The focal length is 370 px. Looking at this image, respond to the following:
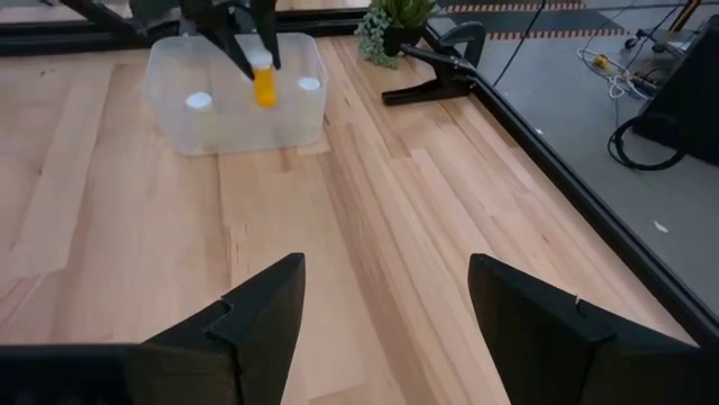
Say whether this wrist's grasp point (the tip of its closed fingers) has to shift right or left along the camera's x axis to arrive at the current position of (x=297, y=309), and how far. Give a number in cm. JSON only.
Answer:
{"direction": "left", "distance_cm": 2.6}

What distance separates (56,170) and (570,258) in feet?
1.84

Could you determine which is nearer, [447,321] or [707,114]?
[447,321]

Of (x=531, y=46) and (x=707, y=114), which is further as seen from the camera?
(x=531, y=46)

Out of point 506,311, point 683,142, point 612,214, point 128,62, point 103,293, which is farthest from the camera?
point 683,142

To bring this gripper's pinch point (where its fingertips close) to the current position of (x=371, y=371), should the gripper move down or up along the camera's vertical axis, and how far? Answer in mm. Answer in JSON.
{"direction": "down", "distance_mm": 113}

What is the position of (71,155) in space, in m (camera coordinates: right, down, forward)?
(-0.329, -0.057, 0.416)

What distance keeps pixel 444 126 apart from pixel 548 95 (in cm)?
214.4

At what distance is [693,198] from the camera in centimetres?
171.7

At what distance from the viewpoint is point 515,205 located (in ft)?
1.38

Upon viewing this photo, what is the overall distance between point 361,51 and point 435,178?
0.31 m

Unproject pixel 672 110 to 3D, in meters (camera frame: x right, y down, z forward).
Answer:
(1.604, -0.481, 1.839)

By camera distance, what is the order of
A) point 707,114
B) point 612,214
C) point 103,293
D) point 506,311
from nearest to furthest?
point 506,311 → point 103,293 → point 612,214 → point 707,114

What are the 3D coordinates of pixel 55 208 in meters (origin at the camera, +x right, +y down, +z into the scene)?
(-0.305, 0.003, 0.365)

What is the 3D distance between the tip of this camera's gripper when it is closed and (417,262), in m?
0.26

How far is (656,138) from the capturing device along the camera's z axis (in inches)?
76.51

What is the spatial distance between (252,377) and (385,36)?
606 mm

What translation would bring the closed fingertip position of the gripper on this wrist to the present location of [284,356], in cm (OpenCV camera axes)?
(-2.7, 1.7, -2.5)

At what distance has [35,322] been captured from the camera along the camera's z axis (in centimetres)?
29.0

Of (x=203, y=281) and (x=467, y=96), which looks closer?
(x=203, y=281)

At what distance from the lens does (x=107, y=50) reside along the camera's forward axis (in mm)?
574

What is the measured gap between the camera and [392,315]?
12.59 inches

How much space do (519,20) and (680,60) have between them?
155.0 centimetres

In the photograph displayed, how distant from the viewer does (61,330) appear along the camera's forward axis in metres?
0.29

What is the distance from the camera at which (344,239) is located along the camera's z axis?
370mm

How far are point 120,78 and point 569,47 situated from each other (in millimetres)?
3155

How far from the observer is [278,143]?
445mm
